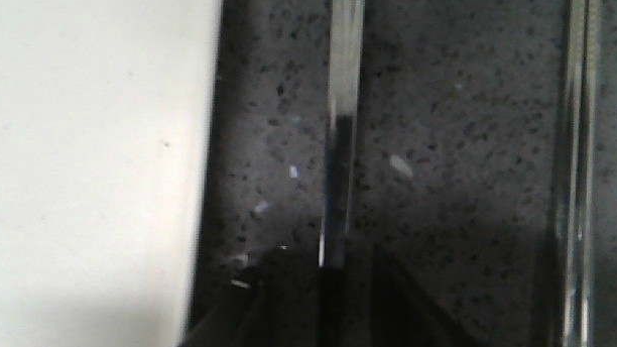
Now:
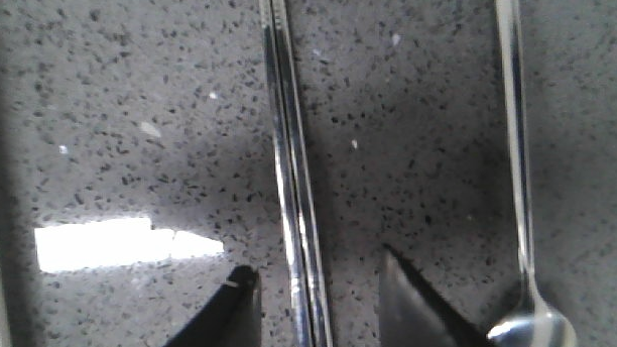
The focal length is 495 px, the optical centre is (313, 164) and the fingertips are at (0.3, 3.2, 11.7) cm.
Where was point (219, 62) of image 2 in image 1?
[501, 98]
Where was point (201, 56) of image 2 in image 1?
[481, 87]
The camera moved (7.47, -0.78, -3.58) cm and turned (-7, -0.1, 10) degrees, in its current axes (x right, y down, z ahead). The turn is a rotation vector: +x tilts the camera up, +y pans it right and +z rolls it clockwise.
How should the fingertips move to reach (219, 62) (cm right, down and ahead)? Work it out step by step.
Same point in image 1: (501, 98)
Lens distortion: small
With the camera's turn undone = (501, 98) rotated by (7, 0.1, -10) degrees = (487, 2)
Parallax in x = 487 - 219 = 268 px
Pixels from centre = 487 - 313 = 174 px
Depth = (focal length * move right - pixels from centre * move ahead) / parallax = (495 * 7.47 - 174 * (-3.58)) / 268 = (3697.65 - (-622.92)) / 268 = 4320.57 / 268 = 16.1 cm
Right of the camera = (x - centre x) * depth / focal length = (219 - 313) * 16.1 / 495 = -3.1 cm
Down from the camera = (y - centre y) * depth / focal length = (62 - 164) * 16.1 / 495 = -3.3 cm
From the fingertips = (right, down, depth) - fingertips = (-3.1, -3.3, 16.1) - (0.3, 3.2, 11.7) = (-3.4, -6.5, 4.4) cm
Would the fingertips close on that exact spot? no
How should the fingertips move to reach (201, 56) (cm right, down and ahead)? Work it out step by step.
Same point in image 1: (481, 87)
Lens distortion: small
With the camera's turn undone = (481, 87) rotated by (7, 0.1, -10) degrees = (465, -6)
Parallax in x = 465 - 201 = 264 px
Pixels from centre = 465 - 313 = 152 px
Depth = (focal length * move right - pixels from centre * move ahead) / parallax = (495 * 7.47 - 152 * (-3.58)) / 264 = (3697.65 - (-544.16)) / 264 = 4241.81 / 264 = 16.1 cm
Right of the camera = (x - centre x) * depth / focal length = (201 - 313) * 16.1 / 495 = -3.6 cm
Down from the camera = (y - centre y) * depth / focal length = (56 - 164) * 16.1 / 495 = -3.5 cm
From the fingertips = (right, down, depth) - fingertips = (-3.6, -3.5, 16.1) - (0.3, 3.2, 11.7) = (-3.9, -6.7, 4.4) cm
Would the fingertips close on that exact spot? no
